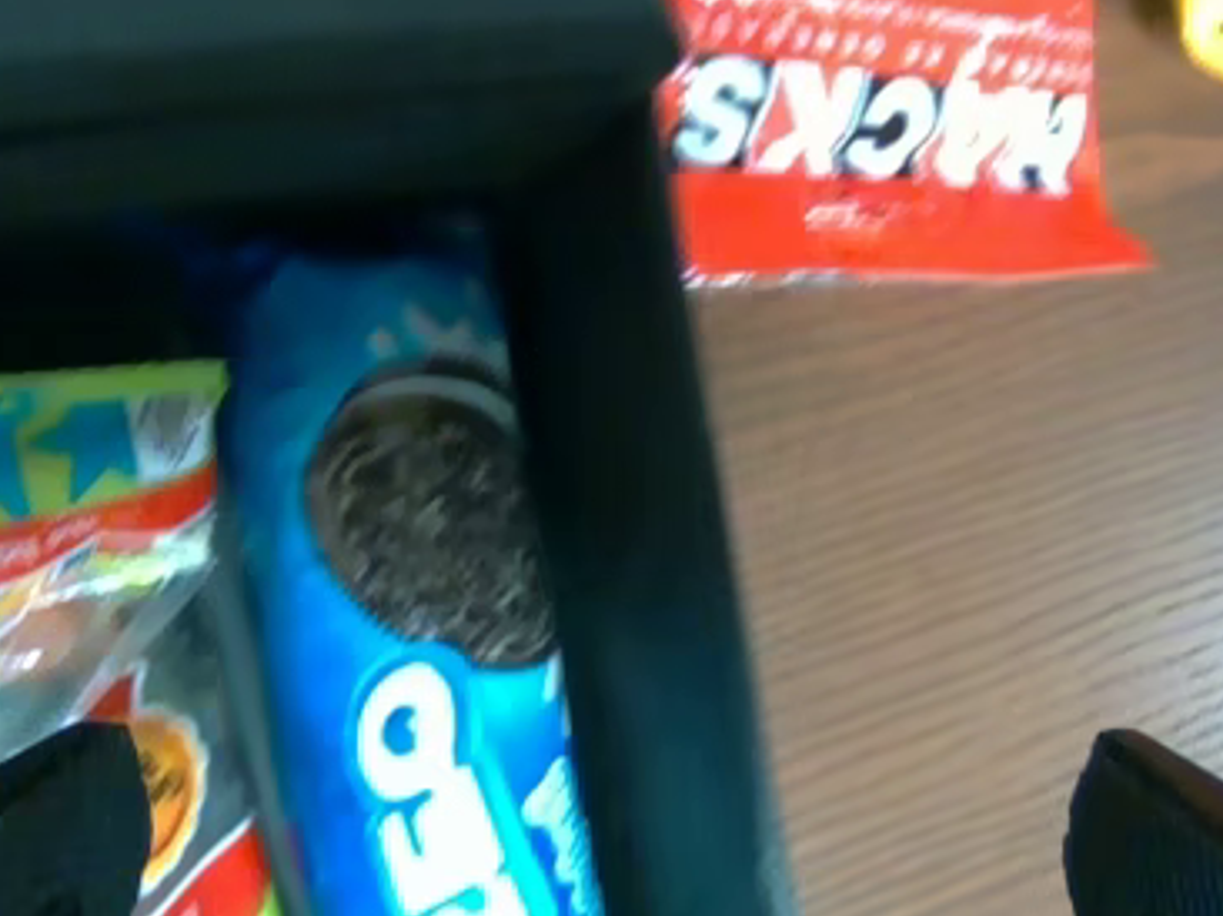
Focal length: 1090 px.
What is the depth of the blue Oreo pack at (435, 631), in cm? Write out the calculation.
True size: about 3.9 cm
Endpoints: (266, 661), (549, 611)
Apparent size = sqrt((549 - 266)^2 + (661 - 611)^2) = 287 px
Depth = focal length * true size / apparent size = 1090 * 3.9 / 287 = 14.8 cm
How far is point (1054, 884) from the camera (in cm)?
24.0
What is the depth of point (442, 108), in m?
0.116
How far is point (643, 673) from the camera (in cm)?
14.8
